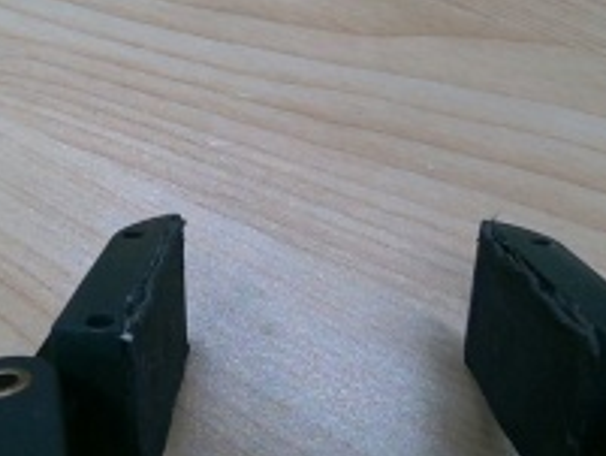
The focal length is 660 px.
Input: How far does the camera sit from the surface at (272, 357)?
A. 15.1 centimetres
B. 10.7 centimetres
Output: B
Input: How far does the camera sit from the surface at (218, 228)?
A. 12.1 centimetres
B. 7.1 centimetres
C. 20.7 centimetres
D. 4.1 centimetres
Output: A
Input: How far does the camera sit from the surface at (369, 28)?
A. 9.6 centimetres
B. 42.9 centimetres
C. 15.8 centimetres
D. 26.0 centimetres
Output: C
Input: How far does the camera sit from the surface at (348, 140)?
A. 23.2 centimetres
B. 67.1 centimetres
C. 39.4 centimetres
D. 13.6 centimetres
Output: D
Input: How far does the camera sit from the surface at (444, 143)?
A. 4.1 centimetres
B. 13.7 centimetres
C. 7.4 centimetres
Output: B
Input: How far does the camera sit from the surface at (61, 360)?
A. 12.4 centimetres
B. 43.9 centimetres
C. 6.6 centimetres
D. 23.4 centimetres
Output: C
